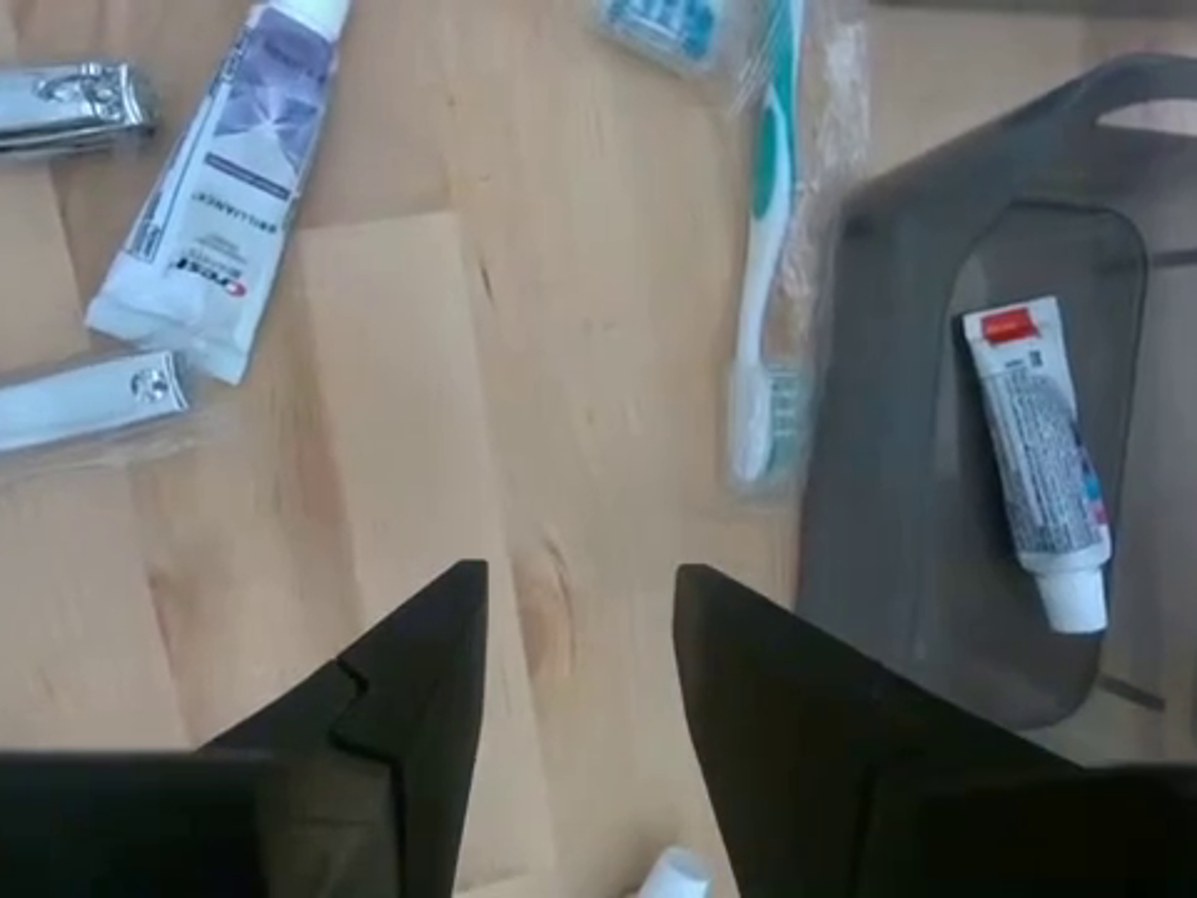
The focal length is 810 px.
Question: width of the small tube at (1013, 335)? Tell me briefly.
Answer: 2.6cm, roughly.

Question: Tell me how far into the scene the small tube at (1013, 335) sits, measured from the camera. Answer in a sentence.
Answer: It's about 24.4cm away.

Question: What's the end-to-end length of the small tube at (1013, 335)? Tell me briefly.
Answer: Somewhere around 10.1cm.

